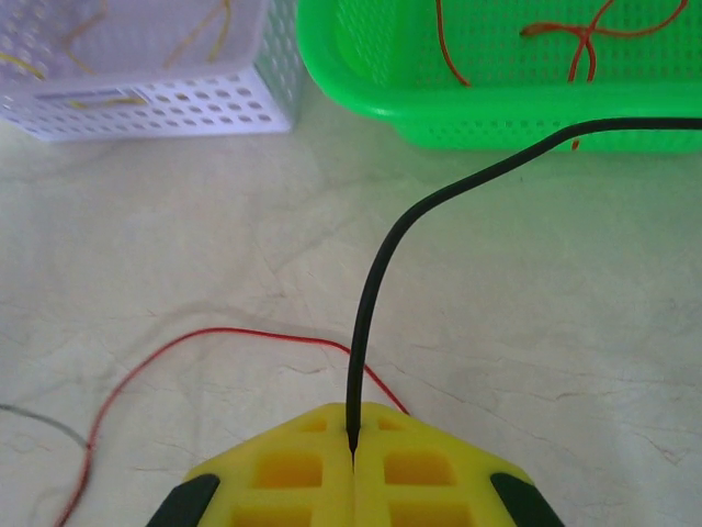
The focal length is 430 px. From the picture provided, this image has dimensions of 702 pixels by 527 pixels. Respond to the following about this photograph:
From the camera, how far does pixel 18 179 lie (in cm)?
37.0

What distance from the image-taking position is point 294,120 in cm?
30.7

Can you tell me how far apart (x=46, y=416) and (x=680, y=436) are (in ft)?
1.263

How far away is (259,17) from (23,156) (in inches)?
10.84

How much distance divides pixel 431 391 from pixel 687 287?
14.6 centimetres

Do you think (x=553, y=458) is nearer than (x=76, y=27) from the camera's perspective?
Yes

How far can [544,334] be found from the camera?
0.236 meters

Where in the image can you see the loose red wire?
[221,331]

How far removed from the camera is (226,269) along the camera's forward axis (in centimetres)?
29.6

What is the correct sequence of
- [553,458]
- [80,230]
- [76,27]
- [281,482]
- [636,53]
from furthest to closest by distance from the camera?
[76,27]
[80,230]
[636,53]
[553,458]
[281,482]

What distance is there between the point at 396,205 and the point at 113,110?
0.208 meters

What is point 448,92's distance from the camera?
184mm

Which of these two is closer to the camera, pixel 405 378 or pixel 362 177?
pixel 405 378

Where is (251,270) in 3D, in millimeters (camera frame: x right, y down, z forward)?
(-63, 4, 291)

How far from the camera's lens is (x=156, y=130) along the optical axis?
1.067 ft

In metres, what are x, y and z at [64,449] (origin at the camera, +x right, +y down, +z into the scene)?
(-0.191, 0.125, 0.289)

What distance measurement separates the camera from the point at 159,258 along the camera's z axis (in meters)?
0.312

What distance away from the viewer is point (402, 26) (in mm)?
296
